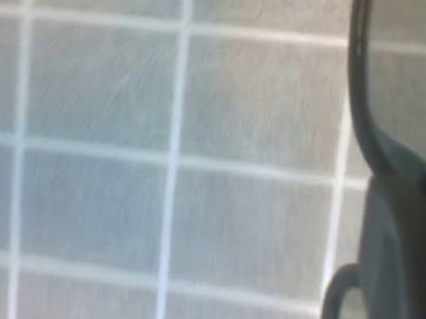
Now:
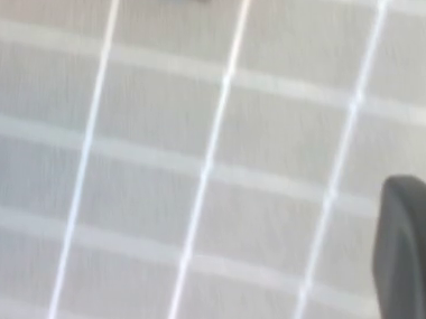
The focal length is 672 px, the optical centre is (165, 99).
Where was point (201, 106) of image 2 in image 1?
out of view
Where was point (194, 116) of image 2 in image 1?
out of view
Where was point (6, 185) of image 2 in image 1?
out of view
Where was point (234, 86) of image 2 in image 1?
out of view
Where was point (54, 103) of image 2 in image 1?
out of view
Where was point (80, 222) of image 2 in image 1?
out of view
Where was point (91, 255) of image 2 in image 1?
out of view
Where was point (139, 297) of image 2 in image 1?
out of view
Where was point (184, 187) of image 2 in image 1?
out of view
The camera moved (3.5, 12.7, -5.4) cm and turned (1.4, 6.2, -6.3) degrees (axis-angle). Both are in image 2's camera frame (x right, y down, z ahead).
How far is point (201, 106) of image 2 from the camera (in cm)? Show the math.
Match in image 1: out of view, so can't triangulate
Estimated depth ≈ 26.3 cm
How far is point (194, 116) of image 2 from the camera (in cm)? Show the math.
Match in image 1: out of view, so can't triangulate
Estimated depth ≈ 26.4 cm
